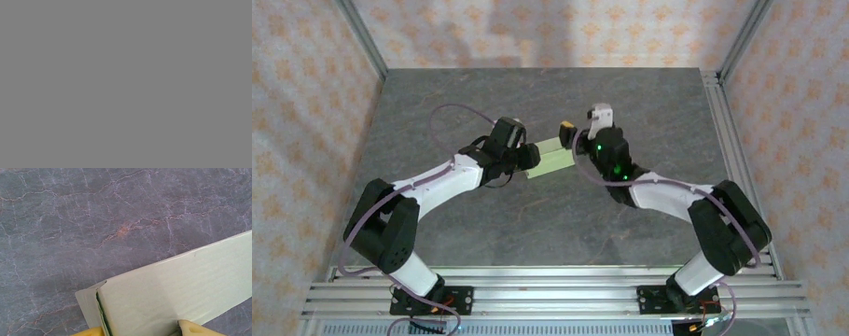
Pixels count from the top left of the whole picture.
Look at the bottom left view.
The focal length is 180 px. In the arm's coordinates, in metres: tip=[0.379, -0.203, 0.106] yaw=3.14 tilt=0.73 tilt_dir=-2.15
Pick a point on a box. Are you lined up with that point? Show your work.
Box: pixel (198, 279)
Where the gripper would land if lowered vertically: (138, 331)
Offset right in the image: about 0.035 m
Offset up in the image: about 0.027 m
Image right, in the arm's axes = (cos(yaw), sin(yaw)) = (cos(3.14), sin(3.14)) = (-1.000, 0.002)
Image up, in the arm's axes = (-sin(yaw), cos(yaw)) = (-0.002, -1.000)
Move = offset right * image right + offset up * image up = 0.035 * (-1.000, 0.002) + 0.027 * (-0.002, -1.000) = (-0.035, -0.027) m
Target = tip + move = (0.379, -0.203) + (-0.035, -0.027) = (0.344, -0.230) m
Distance to move = sqrt((-0.035)^2 + (-0.027)^2) = 0.044 m
Lined up (within 0.02 m)? 0.044 >= 0.02, so no
